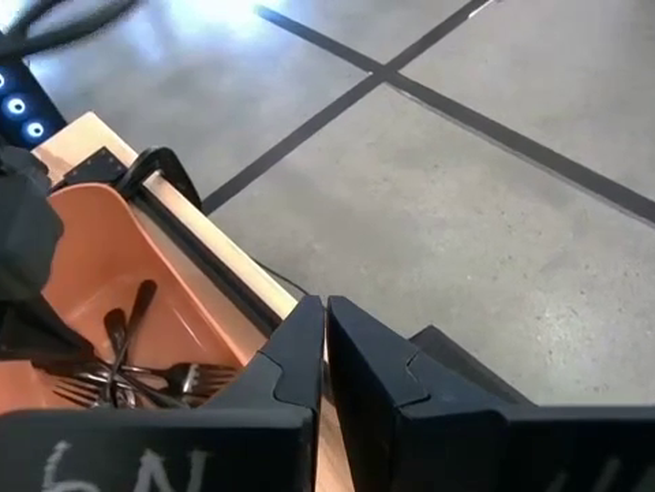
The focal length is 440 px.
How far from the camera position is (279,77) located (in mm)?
1948

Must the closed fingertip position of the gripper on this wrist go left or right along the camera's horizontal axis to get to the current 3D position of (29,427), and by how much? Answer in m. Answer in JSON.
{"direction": "left", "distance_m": 0.023}

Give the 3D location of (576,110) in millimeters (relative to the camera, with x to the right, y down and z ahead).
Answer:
(877, -481, 1639)

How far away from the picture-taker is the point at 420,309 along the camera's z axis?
1293 mm

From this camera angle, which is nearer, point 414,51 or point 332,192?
point 332,192

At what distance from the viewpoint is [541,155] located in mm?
1547

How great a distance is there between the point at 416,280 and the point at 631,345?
1.803 feet

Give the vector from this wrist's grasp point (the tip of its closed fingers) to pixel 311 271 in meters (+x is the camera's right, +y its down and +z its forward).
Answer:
(-0.053, 0.061, 1.286)

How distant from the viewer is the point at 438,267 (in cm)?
136.0

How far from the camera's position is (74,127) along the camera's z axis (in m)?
0.58

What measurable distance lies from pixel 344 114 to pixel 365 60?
0.34m

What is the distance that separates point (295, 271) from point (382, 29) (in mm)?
1293

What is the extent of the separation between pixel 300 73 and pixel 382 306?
1164mm

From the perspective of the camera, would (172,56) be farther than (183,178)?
Yes

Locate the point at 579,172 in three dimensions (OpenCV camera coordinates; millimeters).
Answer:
(805, -235, 1492)

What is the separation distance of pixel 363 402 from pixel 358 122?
1.74 meters

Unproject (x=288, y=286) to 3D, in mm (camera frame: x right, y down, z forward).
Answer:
(-123, 124, 1373)

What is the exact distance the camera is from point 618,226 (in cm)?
137.4

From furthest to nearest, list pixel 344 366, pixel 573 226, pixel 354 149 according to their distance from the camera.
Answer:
pixel 354 149, pixel 573 226, pixel 344 366

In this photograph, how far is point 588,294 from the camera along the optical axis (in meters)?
1.27

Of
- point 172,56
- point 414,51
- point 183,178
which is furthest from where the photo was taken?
point 172,56

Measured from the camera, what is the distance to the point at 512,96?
1716 mm

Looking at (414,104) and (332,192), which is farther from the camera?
(414,104)

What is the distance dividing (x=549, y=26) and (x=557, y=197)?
0.90 m

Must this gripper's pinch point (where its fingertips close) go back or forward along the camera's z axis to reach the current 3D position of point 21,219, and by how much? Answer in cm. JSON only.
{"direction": "forward", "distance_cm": 7.0}

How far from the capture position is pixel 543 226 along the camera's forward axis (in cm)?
140.0

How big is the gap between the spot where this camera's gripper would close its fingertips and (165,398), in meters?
0.31
